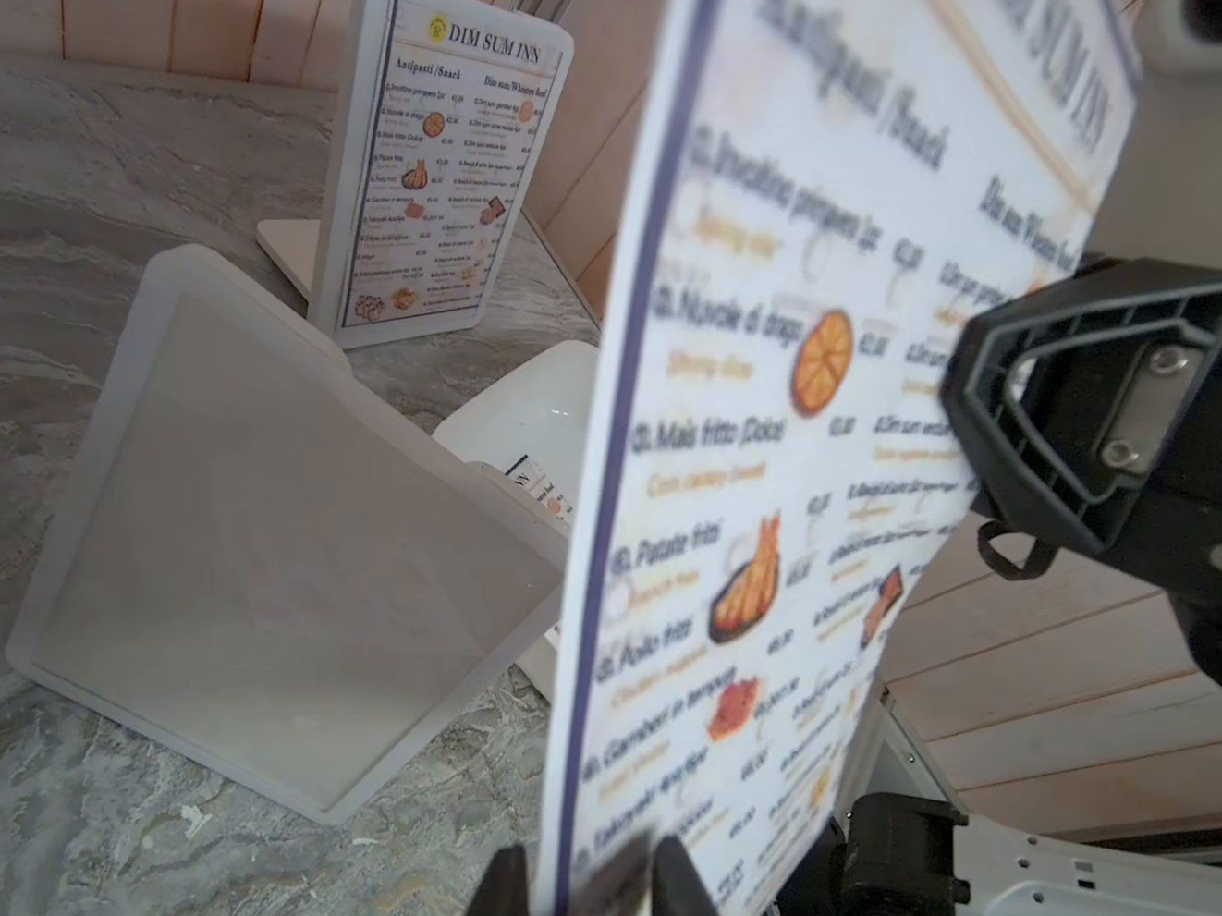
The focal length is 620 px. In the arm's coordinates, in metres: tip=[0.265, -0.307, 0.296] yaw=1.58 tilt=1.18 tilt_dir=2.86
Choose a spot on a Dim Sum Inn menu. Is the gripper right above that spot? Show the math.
Dim Sum Inn menu: pixel (891, 99)
Where the gripper would land: (589, 866)
Gap right in the image ≈ -0.012 m, ignoring height (the point only appears right of the landing spot because of the viewpoint)
Gap up in the image ≈ 0.065 m
Image right, in the arm's axes = (cos(yaw), sin(yaw)) = (cos(1.58), sin(1.58)) = (-0.009, 1.000)
Image up, in the arm's axes = (-sin(yaw), cos(yaw)) = (-1.000, -0.009)
Move = gap right * image right + gap up * image up = -0.012 * (-0.009, 1.000) + 0.065 * (-1.000, -0.009) = (-0.065, -0.013) m
Goal = tip + move = (0.265, -0.307) + (-0.065, -0.013) = (0.200, -0.320) m
Length of the move = sqrt((-0.065)^2 + (-0.013)^2) = 0.066 m
Lined up (within 0.02 m)? 0.066 >= 0.02, so no
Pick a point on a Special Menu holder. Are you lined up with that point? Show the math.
Special Menu holder: pixel (453, 68)
Where the gripper would land: (589, 866)
Gap right in the image ≈ -0.037 m
Gap up in the image ≈ 0.396 m
Image right, in the arm's axes = (cos(yaw), sin(yaw)) = (cos(1.58), sin(1.58)) = (-0.009, 1.000)
Image up, in the arm's axes = (-sin(yaw), cos(yaw)) = (-1.000, -0.009)
Move = gap right * image right + gap up * image up = -0.037 * (-0.009, 1.000) + 0.396 * (-1.000, -0.009) = (-0.396, -0.041) m
Goal = tip + move = (0.265, -0.307) + (-0.396, -0.041) = (-0.131, -0.348) m
Length of the move = sqrt((-0.396)^2 + (-0.041)^2) = 0.398 m
Lined up (within 0.02 m)? 0.398 >= 0.02, so no
